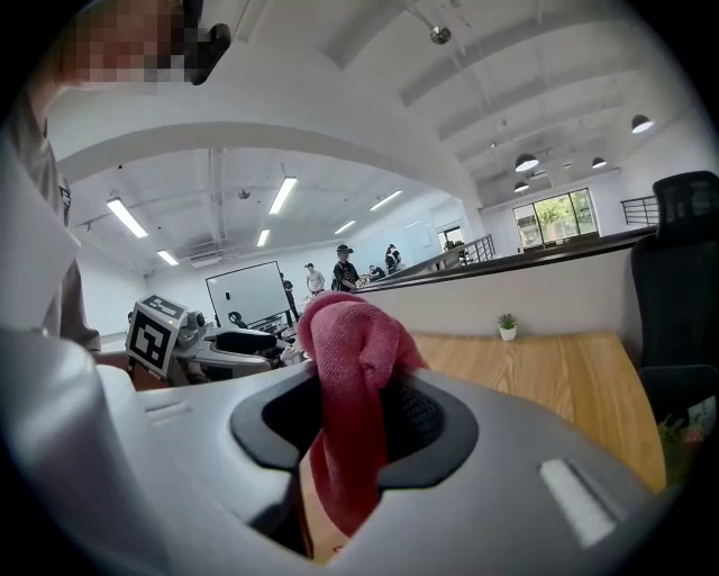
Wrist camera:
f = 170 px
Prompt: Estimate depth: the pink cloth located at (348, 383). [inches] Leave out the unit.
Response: 3.0

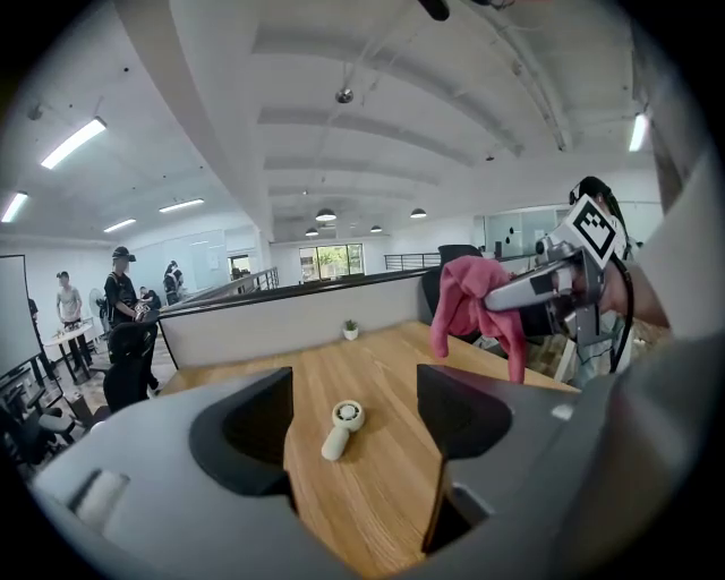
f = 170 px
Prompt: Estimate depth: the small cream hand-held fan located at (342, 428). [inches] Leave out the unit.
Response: 11.9

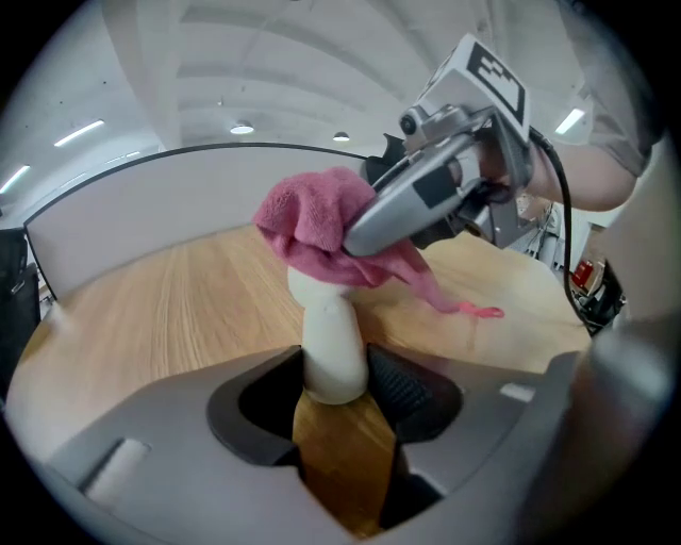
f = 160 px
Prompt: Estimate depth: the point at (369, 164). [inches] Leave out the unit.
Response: 27.9

